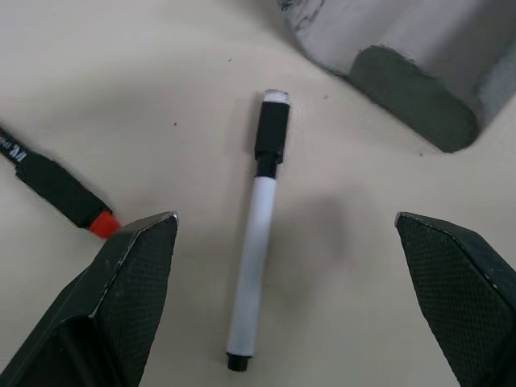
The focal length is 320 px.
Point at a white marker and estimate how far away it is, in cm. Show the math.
Pixel: (271, 135)
Opposite edges: (238, 370), (277, 90)
Apparent span = sqrt((277 - 238)^2 + (370 - 90)^2) = 283 px
Physical span ≈ 11.2 cm
Distance from the camera = focal length * physical span / apparent span = 320 * 11.2 / 283 = 12.7 cm
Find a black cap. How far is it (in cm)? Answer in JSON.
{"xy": [237, 363], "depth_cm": 11.3}
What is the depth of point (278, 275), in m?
0.125
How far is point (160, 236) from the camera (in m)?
0.086
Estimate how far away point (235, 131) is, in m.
0.146
